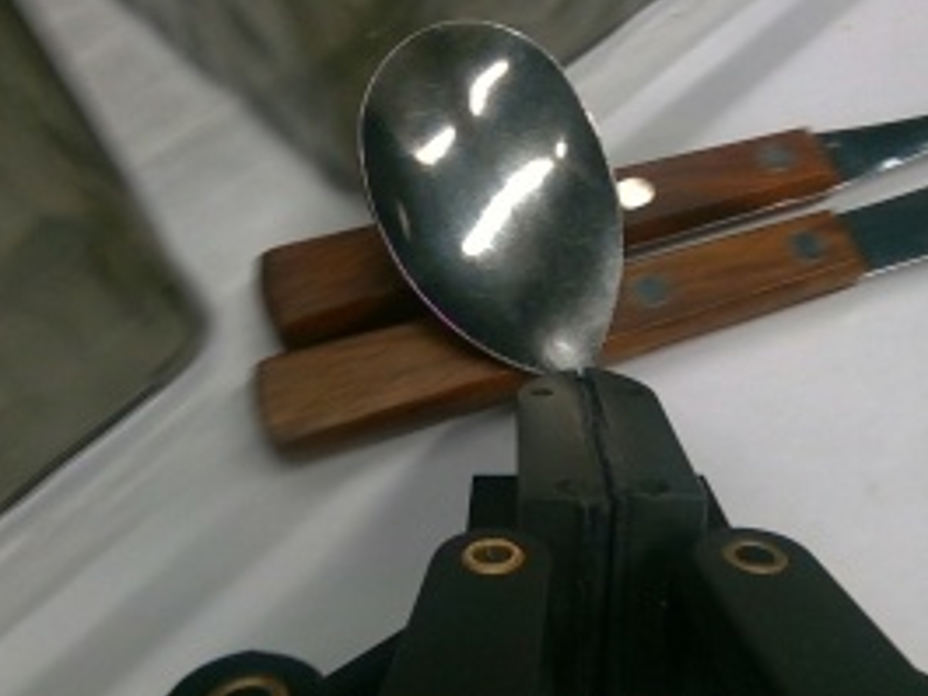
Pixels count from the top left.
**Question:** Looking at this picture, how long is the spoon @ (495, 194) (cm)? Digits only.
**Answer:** 4.4

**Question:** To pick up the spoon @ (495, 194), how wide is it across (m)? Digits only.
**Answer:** 0.030

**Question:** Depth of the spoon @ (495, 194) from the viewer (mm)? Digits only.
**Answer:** 95

